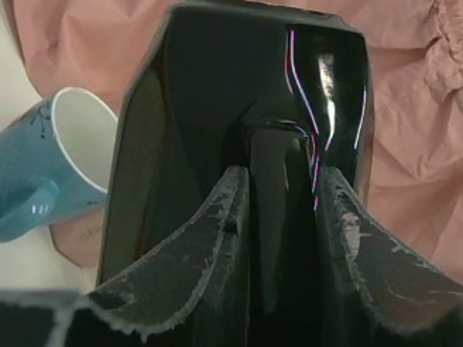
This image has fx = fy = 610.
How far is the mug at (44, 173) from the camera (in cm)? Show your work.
Physical size: about 7.3 cm
Opposite edges: (7, 126), (77, 215)
Size in pixels = sqrt((77 - 7)^2 + (215 - 126)^2) = 113 px
Depth = focal length * physical size / size in pixels = 610 * 7.3 / 113 = 39.4 cm
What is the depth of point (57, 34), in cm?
56.5
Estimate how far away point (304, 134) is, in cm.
14.9
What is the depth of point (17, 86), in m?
0.532
